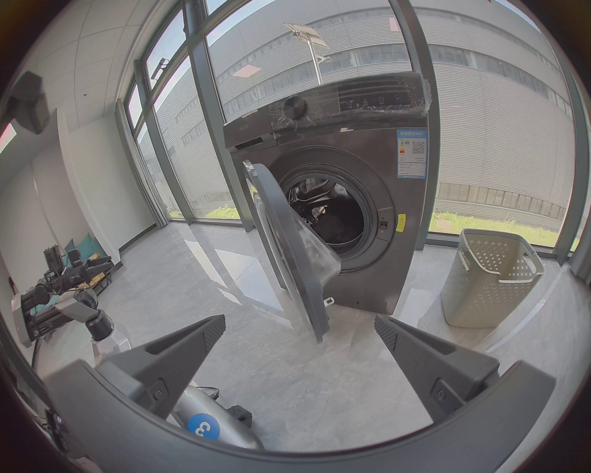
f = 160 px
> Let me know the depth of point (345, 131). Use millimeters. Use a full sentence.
The distance between the lens and point (345, 131) is 316 mm.
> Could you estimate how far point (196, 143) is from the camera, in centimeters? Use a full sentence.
The z-distance from the camera to point (196, 143) is 142.0 cm.
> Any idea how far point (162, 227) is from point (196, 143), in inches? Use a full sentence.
The segment joining point (162, 227) and point (196, 143) has a length of 89.4 in.
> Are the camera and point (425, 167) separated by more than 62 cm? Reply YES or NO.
NO.
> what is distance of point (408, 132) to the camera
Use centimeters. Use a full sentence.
Point (408, 132) appears at a camera distance of 25.5 cm.
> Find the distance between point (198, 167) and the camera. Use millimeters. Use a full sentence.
Seen from the camera, point (198, 167) lies at a depth of 1636 mm.
